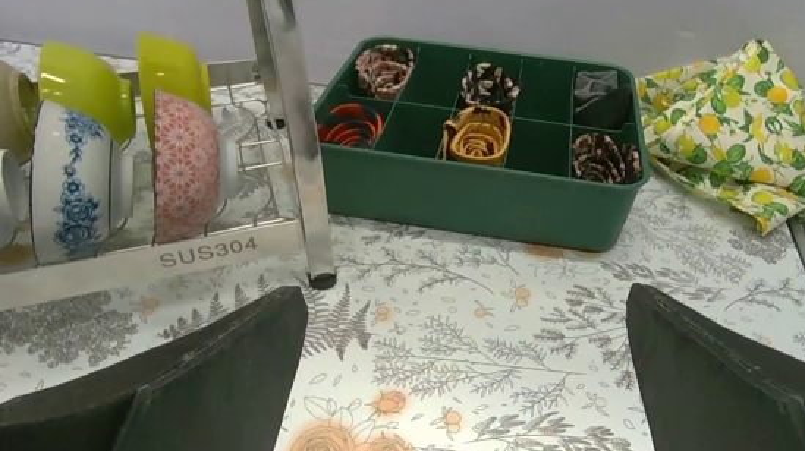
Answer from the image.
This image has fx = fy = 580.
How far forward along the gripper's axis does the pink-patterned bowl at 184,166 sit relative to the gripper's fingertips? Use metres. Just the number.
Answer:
0.205
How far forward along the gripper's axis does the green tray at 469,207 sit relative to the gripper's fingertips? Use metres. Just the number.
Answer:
0.259
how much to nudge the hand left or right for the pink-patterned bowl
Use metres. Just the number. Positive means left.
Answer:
0.199
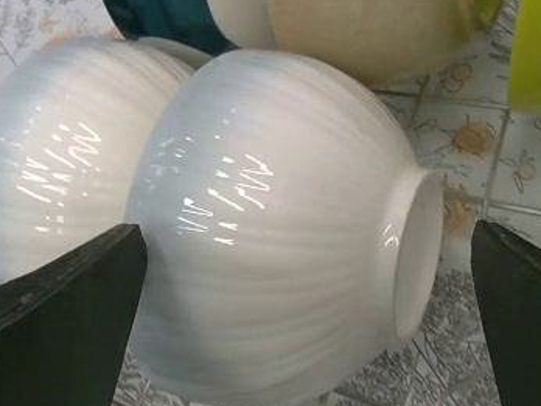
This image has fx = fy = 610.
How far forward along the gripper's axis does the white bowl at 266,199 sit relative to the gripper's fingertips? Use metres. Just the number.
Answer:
0.009
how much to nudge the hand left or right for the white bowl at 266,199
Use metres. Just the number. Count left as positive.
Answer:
0.010
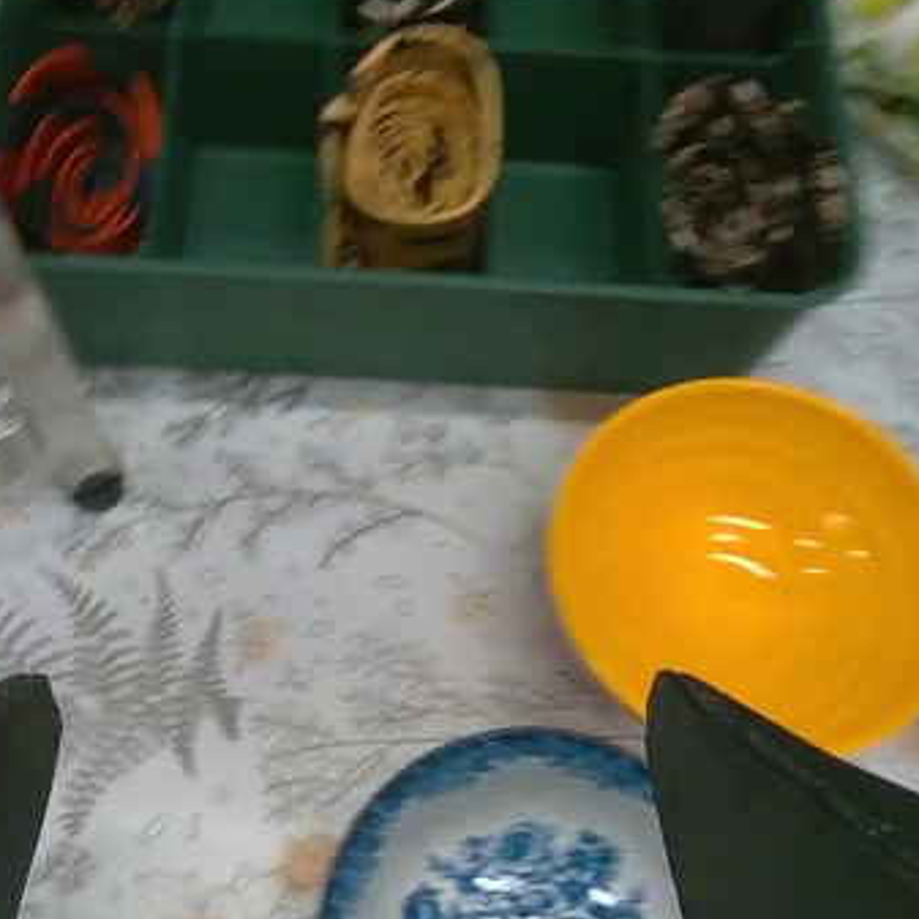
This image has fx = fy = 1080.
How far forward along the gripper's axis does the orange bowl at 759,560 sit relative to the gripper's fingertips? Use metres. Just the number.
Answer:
0.150
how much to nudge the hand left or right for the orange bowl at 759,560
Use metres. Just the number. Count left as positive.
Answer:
-0.135
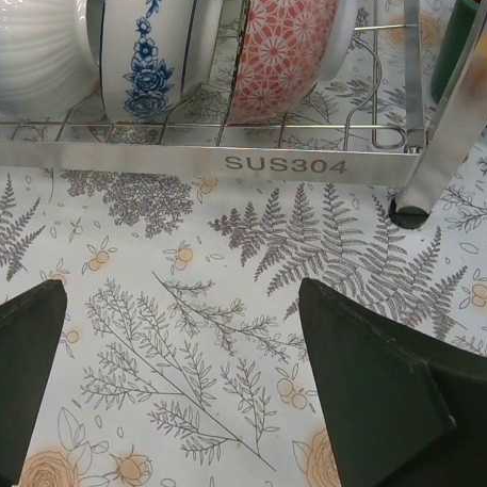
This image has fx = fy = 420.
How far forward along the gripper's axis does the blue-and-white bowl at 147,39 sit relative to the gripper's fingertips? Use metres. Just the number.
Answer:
0.134
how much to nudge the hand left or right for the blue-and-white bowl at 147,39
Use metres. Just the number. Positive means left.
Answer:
0.018
